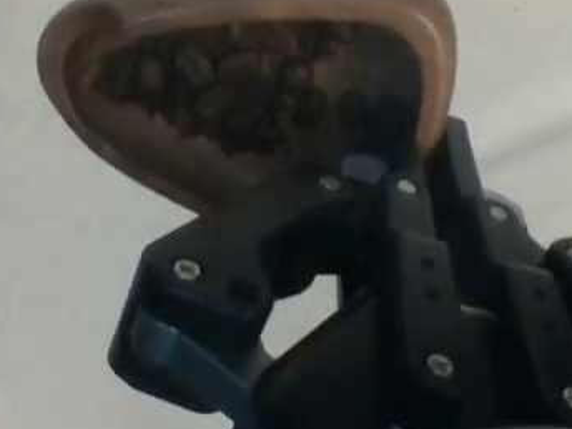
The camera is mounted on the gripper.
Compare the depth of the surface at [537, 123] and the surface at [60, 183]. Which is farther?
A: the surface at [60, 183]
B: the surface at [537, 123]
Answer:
B
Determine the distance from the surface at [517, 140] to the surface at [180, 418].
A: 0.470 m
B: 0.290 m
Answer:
B
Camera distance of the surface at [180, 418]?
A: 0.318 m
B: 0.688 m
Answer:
B
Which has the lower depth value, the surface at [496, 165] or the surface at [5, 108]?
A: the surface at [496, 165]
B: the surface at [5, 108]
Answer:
B
